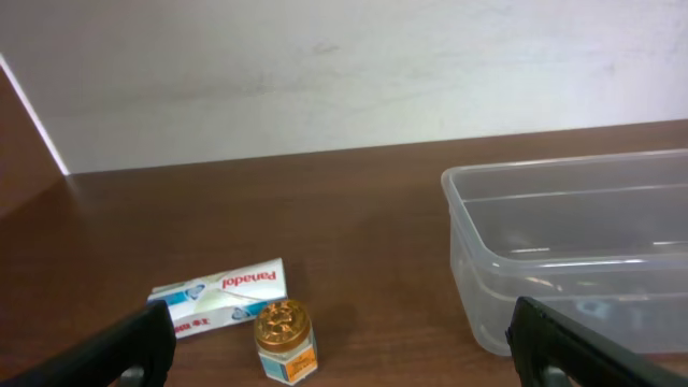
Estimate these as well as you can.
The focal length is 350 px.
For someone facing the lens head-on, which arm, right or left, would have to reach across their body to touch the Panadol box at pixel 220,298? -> left
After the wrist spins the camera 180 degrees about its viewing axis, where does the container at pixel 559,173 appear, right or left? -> left
